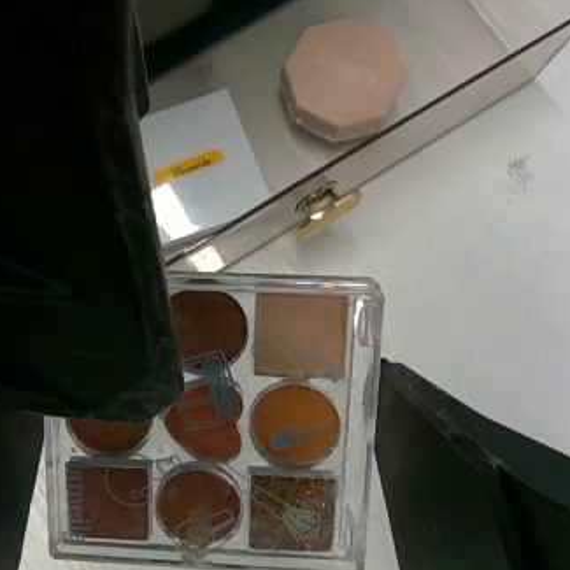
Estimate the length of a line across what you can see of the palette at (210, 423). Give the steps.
Actual size ≈ 6.4 cm
Endpoints: (202, 565), (220, 274)
Size in pixels = √((220 - 202)² + (565 - 274)²) = 292 px
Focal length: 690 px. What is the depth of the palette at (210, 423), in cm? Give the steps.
Depth = focal length · actual size / size in pixels = 690 · 6.4 / 292 = 15.1 cm
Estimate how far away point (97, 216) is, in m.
0.07
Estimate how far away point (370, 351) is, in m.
0.14
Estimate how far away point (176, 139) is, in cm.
40.6
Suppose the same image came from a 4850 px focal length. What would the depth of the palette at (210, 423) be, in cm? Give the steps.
Depth = focal length · actual size / size in pixels = 4850 · 6.4 / 292 = 106.3 cm
